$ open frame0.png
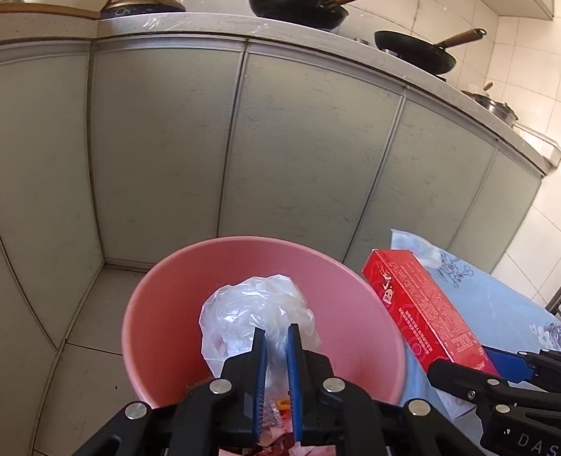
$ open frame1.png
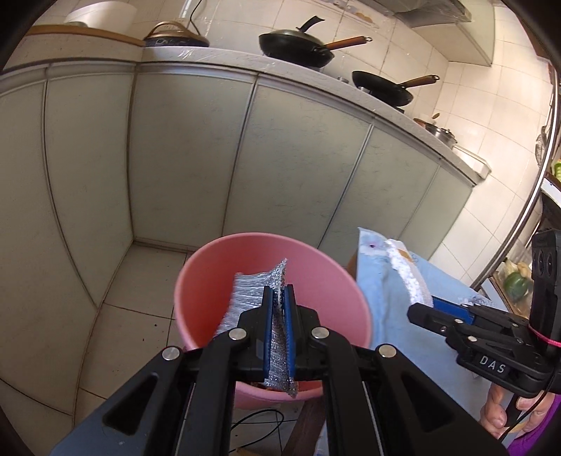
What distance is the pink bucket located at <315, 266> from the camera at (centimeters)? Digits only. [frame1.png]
31.1
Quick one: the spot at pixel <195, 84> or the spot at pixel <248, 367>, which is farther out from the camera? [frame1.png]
spot at pixel <195, 84>
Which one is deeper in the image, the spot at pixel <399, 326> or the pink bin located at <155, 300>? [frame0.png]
pink bin located at <155, 300>
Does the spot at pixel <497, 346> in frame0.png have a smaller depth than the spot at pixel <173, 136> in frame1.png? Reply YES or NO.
YES
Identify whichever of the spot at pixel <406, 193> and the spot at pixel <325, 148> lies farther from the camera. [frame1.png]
spot at pixel <406, 193>
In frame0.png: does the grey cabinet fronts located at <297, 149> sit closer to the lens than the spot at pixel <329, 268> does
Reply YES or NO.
NO
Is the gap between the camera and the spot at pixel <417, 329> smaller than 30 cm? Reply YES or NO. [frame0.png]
YES
